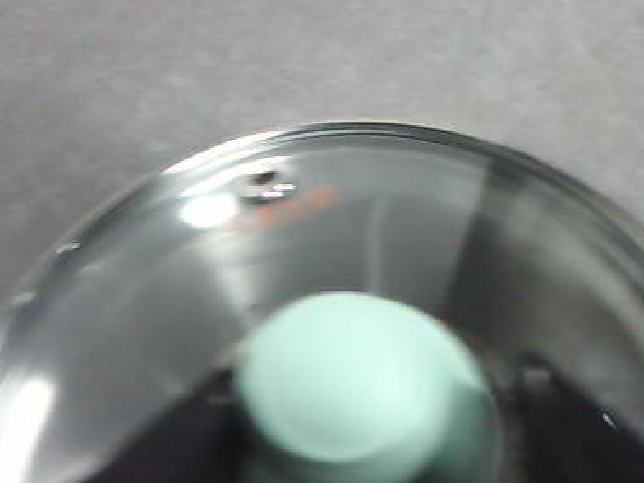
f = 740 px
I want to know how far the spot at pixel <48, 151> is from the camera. around 37.1 centimeters
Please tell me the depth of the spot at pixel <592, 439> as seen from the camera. around 8.9 centimeters
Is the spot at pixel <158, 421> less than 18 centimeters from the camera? yes
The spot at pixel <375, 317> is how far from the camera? around 11.5 centimeters
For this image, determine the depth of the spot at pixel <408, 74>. around 37.7 centimeters
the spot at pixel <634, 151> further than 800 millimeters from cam no
